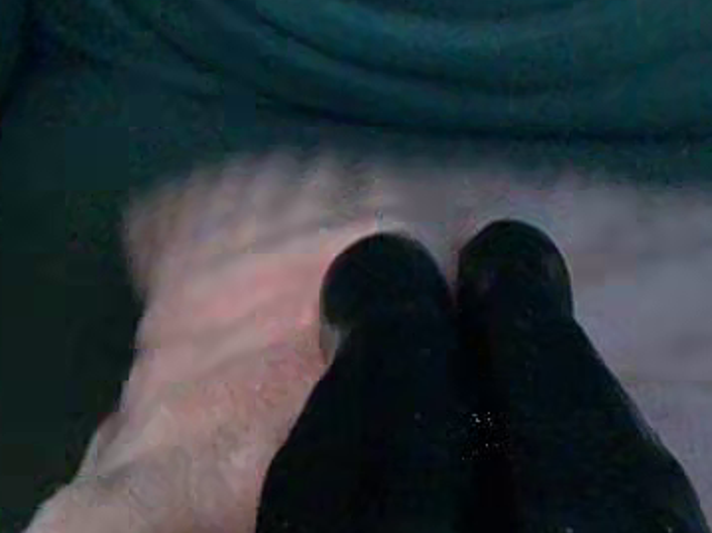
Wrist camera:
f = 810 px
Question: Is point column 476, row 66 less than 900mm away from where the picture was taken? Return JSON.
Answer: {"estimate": true}

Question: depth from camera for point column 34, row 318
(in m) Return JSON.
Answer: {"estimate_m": 0.320}

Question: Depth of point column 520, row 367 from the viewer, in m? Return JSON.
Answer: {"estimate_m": 0.070}

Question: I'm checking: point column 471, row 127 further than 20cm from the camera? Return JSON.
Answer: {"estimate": true}

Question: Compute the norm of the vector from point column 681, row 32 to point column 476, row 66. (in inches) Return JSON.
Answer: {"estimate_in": 4.1}

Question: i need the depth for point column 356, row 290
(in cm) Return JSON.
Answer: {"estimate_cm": 8.9}

